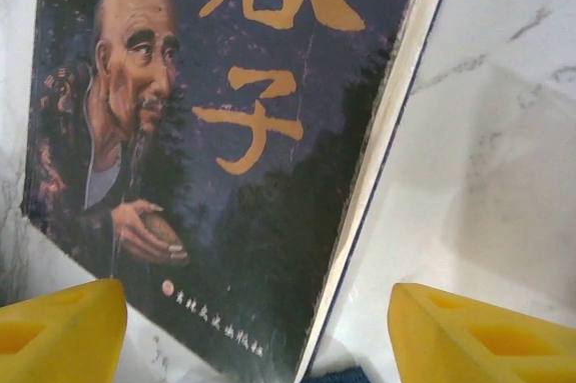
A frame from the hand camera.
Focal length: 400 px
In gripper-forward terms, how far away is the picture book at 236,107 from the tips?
approx. 3.7 centimetres
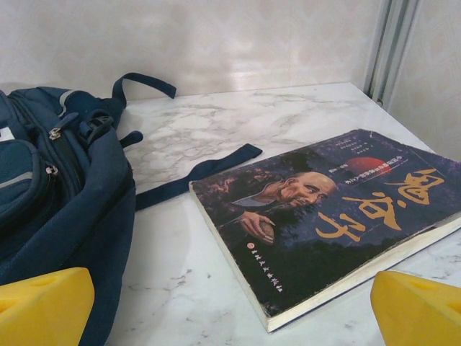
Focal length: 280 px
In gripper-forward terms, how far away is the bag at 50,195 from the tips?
approx. 9.6 centimetres
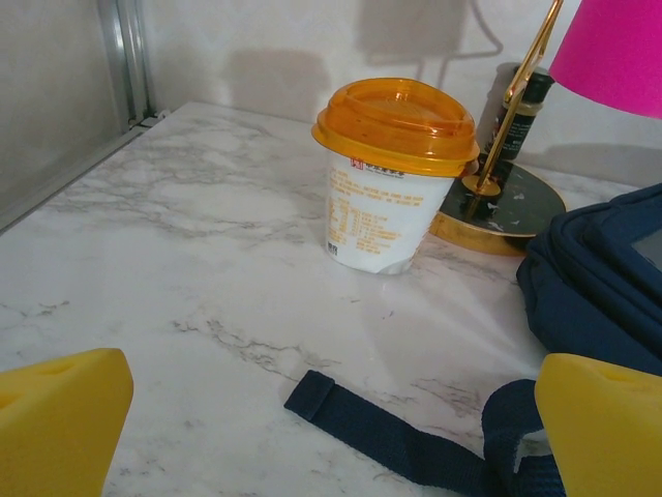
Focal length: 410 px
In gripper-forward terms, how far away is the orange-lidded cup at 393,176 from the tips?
approx. 15.0 centimetres
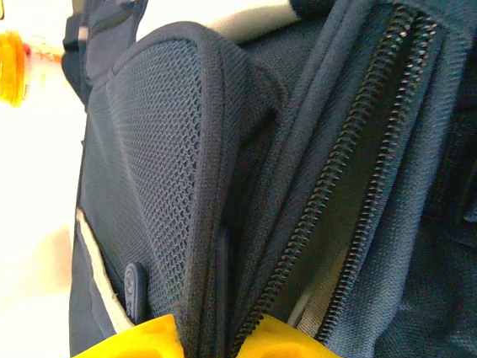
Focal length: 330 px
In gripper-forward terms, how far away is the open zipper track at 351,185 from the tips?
approx. 1.4 centimetres
